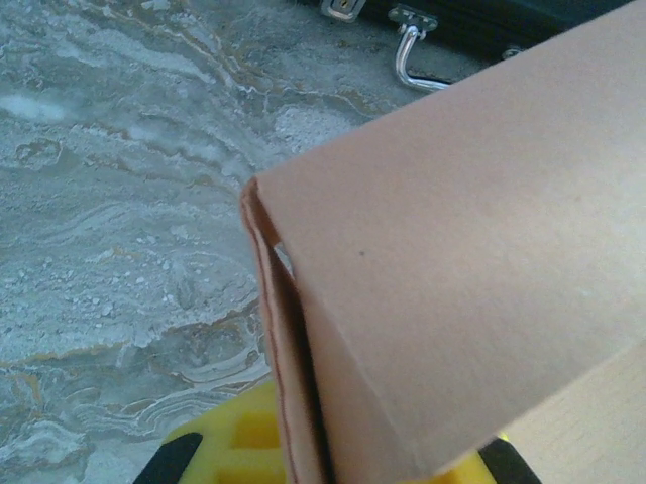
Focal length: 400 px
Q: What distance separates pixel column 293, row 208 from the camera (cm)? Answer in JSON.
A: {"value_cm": 6}
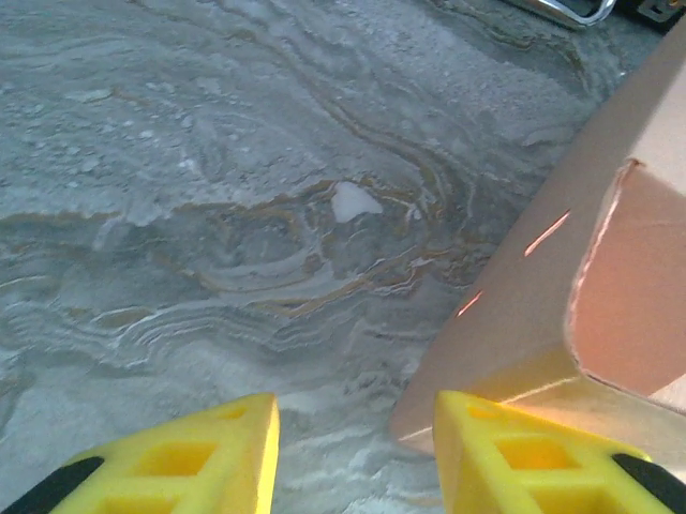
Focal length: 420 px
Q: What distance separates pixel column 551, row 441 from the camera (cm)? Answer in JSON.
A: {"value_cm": 7}
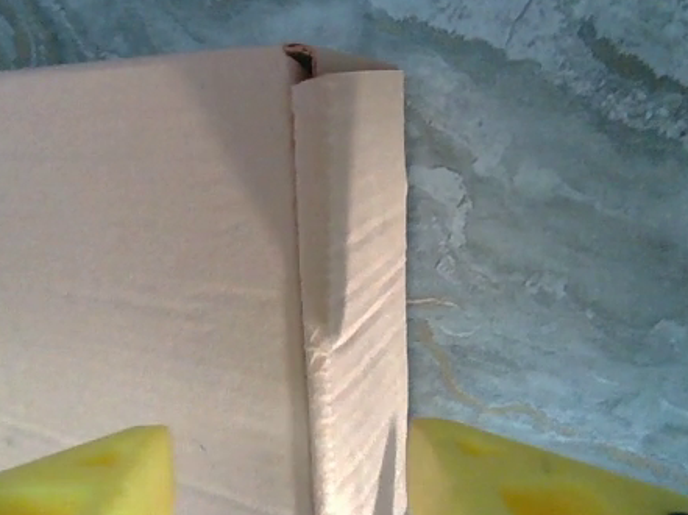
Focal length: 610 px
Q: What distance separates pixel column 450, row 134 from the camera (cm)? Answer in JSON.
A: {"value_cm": 13}
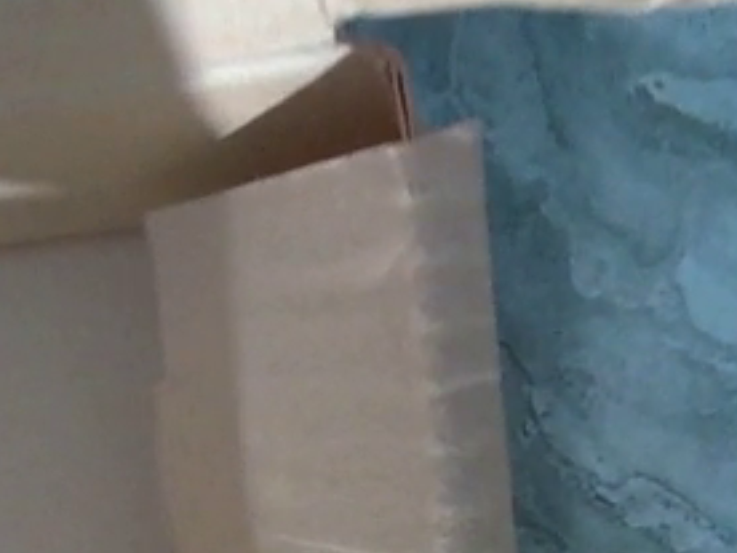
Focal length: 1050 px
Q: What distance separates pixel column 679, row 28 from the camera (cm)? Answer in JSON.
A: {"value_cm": 11}
